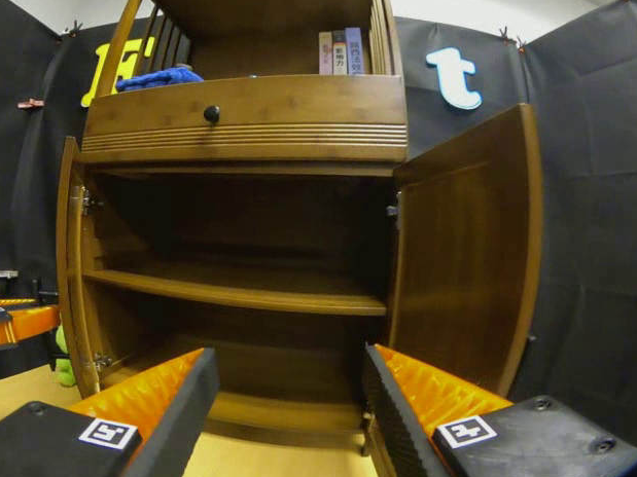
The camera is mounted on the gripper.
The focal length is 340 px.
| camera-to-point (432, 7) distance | 105.6 centimeters. |
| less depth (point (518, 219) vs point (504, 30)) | Point (518, 219). |
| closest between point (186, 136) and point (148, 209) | Point (186, 136). |
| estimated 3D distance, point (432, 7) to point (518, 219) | 148.7 centimeters. |
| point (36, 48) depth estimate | 71.4 centimeters. |
